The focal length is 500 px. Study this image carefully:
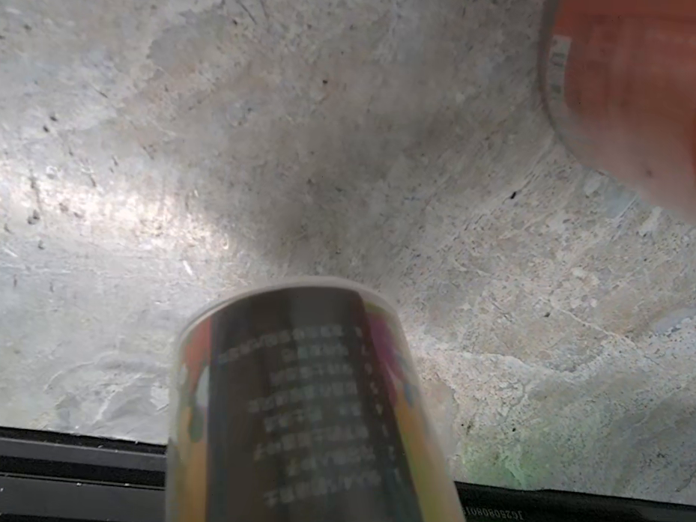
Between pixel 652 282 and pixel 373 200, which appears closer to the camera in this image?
pixel 373 200

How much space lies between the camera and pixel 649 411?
0.232m

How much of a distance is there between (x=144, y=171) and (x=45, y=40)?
0.126 feet

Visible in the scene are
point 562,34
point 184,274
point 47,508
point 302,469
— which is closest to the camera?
point 302,469

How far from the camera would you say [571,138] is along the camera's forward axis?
0.157m

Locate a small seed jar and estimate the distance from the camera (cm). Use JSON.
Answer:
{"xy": [307, 428], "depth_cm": 8.2}

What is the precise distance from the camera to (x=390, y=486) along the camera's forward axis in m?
0.078

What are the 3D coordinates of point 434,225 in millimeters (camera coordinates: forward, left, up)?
(176, -30, 10)

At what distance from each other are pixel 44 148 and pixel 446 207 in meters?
0.125

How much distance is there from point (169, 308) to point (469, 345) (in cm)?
11.4

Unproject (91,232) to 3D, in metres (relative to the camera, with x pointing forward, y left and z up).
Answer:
(0.157, 0.080, 0.008)

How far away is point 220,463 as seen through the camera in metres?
0.081

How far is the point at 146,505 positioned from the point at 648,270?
0.720 ft

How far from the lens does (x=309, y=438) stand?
0.264 ft

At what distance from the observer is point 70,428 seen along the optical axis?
0.604ft

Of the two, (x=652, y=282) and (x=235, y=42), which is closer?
(x=235, y=42)

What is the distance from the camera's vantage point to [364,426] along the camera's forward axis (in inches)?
3.32

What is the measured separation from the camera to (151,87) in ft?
0.476
